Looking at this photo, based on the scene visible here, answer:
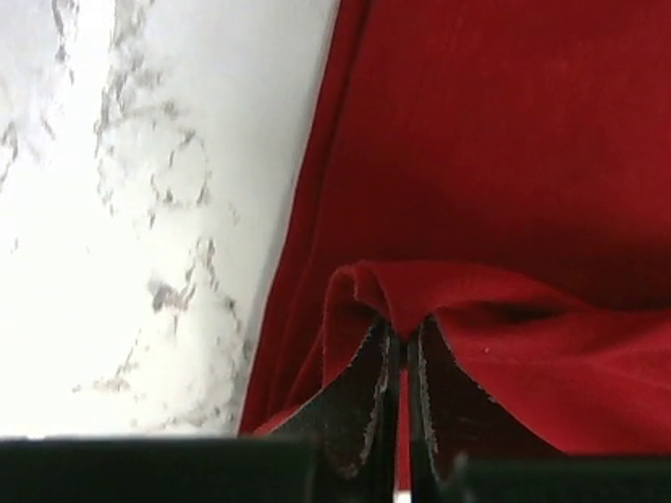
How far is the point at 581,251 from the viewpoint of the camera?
0.608 ft

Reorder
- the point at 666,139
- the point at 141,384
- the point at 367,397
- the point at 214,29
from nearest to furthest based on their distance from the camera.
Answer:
the point at 367,397 < the point at 214,29 < the point at 666,139 < the point at 141,384

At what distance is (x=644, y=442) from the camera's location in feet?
0.717

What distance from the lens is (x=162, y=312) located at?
0.182m

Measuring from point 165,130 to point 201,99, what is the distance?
0.011m

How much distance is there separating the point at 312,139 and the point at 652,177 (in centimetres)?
9.8

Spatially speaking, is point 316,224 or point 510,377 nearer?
point 316,224

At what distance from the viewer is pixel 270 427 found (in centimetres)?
20.3

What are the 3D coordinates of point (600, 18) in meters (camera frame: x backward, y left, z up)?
(-0.150, -0.066, 0.058)

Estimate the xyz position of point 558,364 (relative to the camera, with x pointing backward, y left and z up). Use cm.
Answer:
(-19.2, -7.0, -3.6)

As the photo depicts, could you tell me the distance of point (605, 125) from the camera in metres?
0.165

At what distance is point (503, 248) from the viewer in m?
0.182

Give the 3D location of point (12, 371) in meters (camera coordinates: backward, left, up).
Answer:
(-0.186, 0.089, -0.033)

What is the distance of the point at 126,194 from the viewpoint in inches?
6.41

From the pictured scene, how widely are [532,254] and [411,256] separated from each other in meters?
0.038

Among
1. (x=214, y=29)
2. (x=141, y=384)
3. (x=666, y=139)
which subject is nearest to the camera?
(x=214, y=29)

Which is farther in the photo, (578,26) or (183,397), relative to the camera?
(183,397)

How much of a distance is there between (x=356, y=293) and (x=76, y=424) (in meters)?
0.100

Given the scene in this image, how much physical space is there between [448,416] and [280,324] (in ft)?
0.357

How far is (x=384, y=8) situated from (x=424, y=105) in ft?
0.084

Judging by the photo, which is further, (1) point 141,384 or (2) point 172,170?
(1) point 141,384

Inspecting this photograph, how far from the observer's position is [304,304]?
18.3 centimetres

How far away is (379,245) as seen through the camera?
17.7 centimetres
